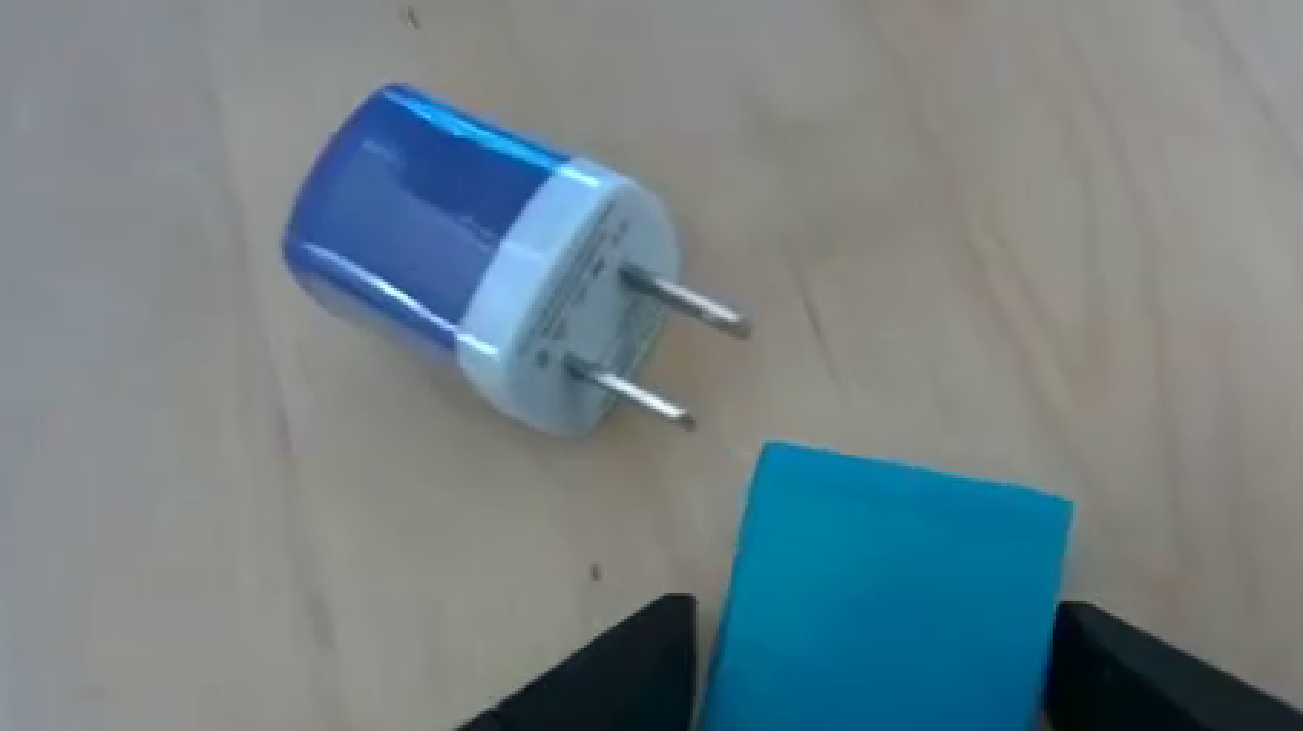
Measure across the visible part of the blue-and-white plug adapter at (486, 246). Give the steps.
Actual span ≈ 4.3 cm
Edges: (325, 148), (649, 346)
Span in the image = √((649 - 325)² + (346 - 148)²) = 380 px
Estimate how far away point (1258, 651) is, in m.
0.107
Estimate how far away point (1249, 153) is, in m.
0.121
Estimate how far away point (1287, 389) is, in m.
0.113
